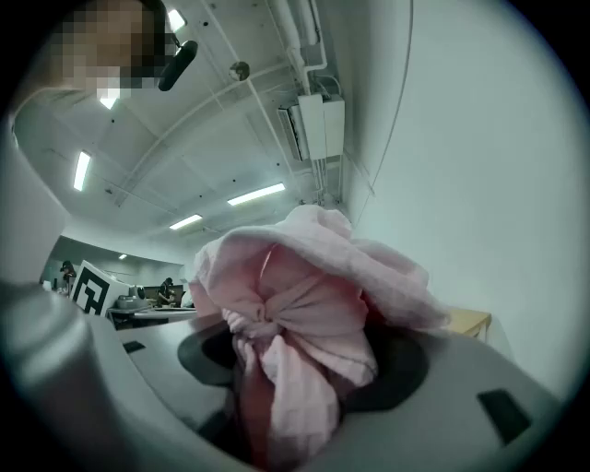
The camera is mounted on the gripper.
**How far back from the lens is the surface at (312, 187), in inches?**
133.4 inches

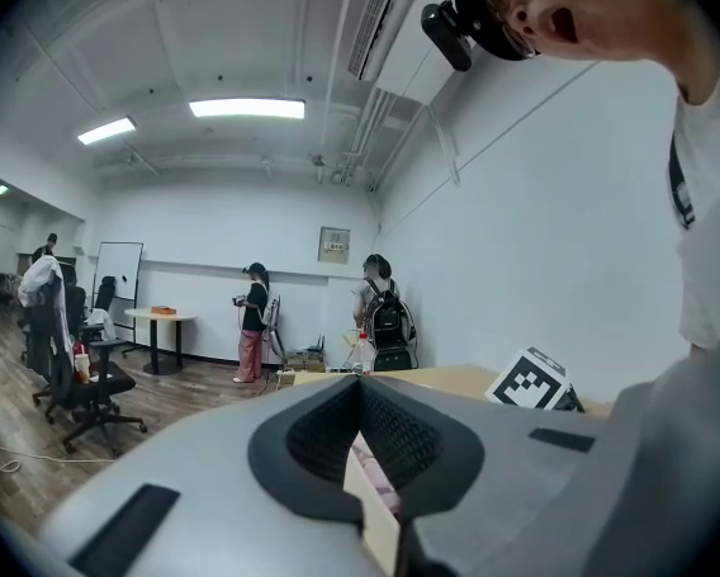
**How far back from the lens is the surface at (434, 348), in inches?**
60.7 inches

